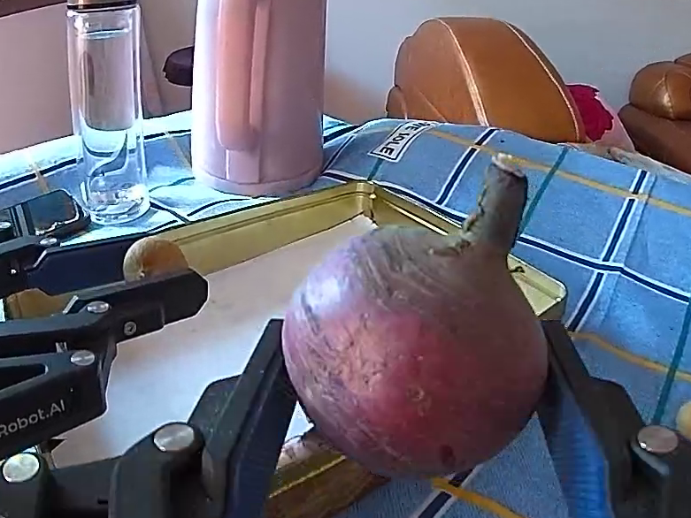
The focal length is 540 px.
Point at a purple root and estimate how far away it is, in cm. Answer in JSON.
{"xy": [412, 362], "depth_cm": 8.3}
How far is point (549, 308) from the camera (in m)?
0.289
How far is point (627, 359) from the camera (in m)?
0.325
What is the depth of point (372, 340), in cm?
8.5
